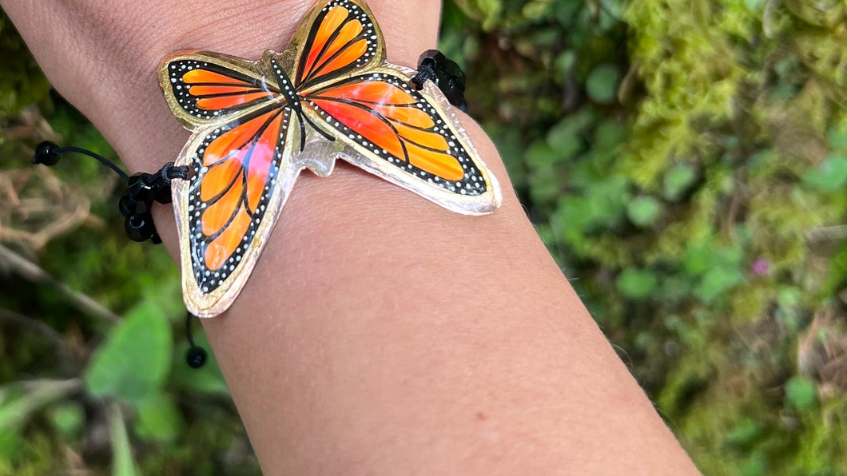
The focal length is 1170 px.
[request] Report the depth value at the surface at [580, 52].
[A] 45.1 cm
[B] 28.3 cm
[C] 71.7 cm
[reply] B
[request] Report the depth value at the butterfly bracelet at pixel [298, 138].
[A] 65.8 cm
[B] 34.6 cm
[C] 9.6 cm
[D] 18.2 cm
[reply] D
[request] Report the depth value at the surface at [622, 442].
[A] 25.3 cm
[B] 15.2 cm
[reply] B
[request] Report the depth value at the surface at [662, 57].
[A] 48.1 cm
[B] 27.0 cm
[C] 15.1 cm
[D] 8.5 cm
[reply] B
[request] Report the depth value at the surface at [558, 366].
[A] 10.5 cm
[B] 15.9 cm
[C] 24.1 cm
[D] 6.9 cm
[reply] B
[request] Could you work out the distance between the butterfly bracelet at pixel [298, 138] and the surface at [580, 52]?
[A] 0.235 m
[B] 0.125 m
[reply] B
